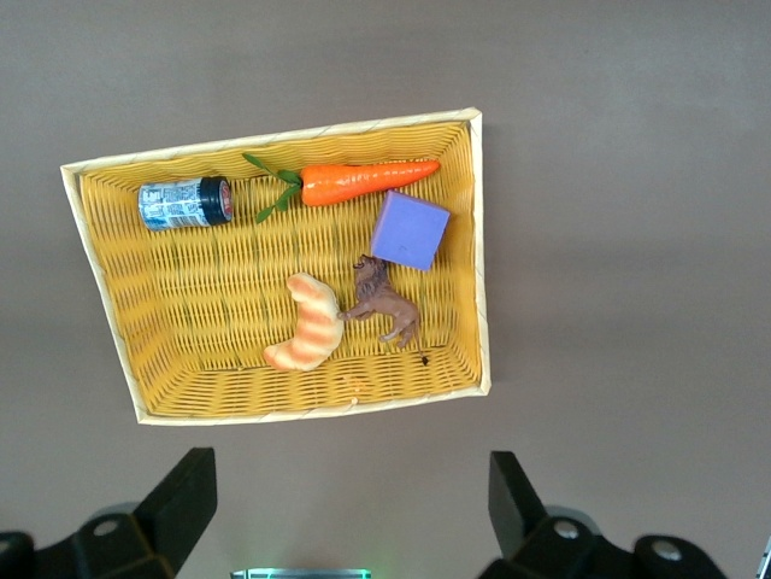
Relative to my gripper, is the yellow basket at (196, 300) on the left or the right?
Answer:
Left.
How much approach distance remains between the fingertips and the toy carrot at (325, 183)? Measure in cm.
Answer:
31.2 cm.
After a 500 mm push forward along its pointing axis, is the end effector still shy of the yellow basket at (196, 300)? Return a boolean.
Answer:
False
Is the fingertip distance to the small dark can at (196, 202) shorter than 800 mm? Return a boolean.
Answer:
True
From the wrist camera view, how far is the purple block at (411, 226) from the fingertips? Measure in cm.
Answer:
31.4 cm.
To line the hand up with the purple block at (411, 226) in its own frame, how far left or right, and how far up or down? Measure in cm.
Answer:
3.6 cm right; 8.9 cm up.
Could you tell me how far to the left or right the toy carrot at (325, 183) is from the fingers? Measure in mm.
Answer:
48 mm left.
